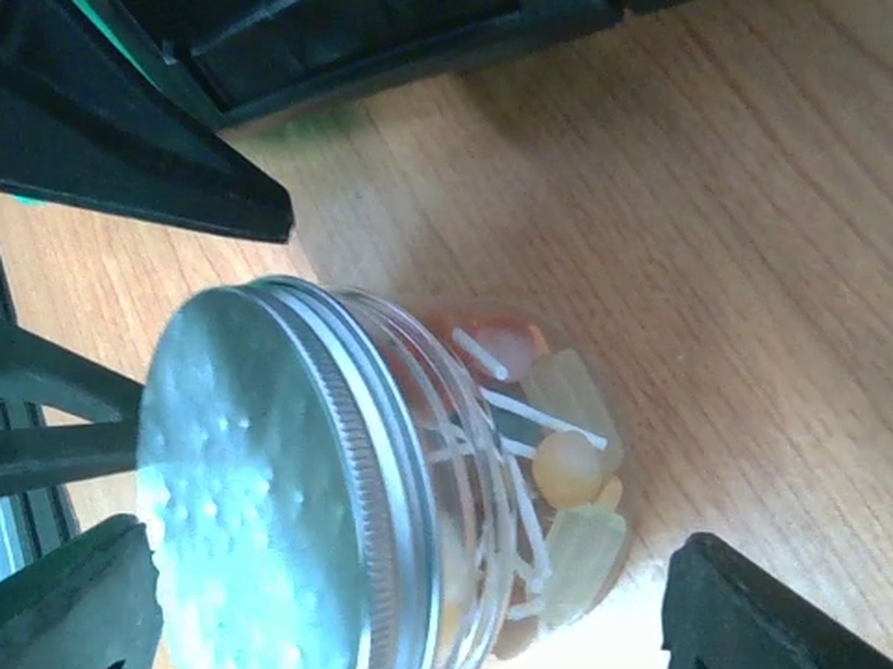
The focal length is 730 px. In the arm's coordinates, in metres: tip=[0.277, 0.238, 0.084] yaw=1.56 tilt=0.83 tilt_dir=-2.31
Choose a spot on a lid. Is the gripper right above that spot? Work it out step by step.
Lid: at (286, 497)
Where the gripper would land: (592, 506)
Offset right in the image ≈ -0.027 m
Offset up in the image ≈ 0.005 m
Image right, in the arm's axes = (cos(yaw), sin(yaw)) = (cos(1.56), sin(1.56)) = (0.011, 1.000)
Image up, in the arm's axes = (-sin(yaw), cos(yaw)) = (-1.000, 0.011)
Move = offset right × image right + offset up × image up = -0.027 × (0.011, 1.000) + 0.005 × (-1.000, 0.011) = (-0.005, -0.027) m
Goal = tip + move = (0.277, 0.238) + (-0.005, -0.027) = (0.272, 0.211) m
Distance to move = √((-0.005)² + (-0.027)²) = 0.027 m
Lined up (within 0.02 m)? 0.027 ≥ 0.02, so no
